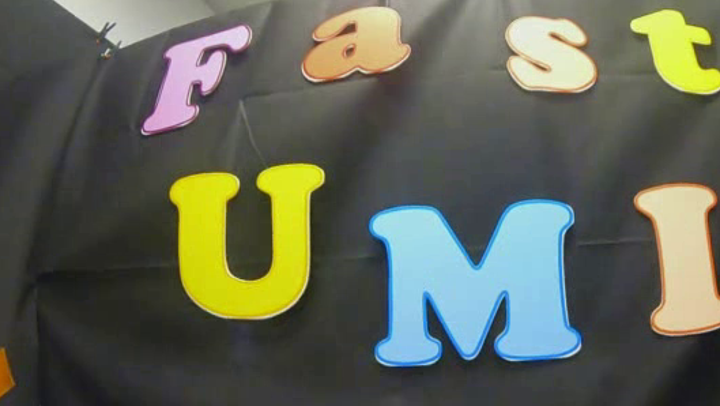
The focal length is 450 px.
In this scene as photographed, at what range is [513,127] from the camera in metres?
0.792

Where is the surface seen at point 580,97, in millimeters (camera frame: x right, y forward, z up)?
(426, 783, 259)

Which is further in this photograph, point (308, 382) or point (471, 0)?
point (471, 0)

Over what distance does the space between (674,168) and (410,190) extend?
1.687 ft

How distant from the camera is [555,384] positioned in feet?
2.018

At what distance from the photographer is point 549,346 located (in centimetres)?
64.0

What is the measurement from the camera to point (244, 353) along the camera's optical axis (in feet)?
2.511

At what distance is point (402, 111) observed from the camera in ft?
2.812

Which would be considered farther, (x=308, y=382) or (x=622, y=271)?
(x=308, y=382)

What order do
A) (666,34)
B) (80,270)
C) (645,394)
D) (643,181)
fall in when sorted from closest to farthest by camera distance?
1. (645,394)
2. (643,181)
3. (666,34)
4. (80,270)

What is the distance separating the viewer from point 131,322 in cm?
83.8

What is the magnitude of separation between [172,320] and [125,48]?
1.076 m

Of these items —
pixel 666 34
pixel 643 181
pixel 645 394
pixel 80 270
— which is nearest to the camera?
pixel 645 394

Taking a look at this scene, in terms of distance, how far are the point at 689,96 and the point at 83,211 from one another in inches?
57.75

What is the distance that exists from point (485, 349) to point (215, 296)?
51.6 cm

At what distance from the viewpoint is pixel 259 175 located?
2.840 feet

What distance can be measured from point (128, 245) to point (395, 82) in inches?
27.82

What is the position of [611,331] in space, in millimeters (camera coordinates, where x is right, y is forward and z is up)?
(421, 618, -237)

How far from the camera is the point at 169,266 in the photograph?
0.853 m

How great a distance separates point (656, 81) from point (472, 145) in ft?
1.471

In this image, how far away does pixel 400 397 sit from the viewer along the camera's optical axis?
679 millimetres

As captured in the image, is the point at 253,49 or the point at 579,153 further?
the point at 253,49

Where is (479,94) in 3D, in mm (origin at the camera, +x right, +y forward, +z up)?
(228, 834, 253)
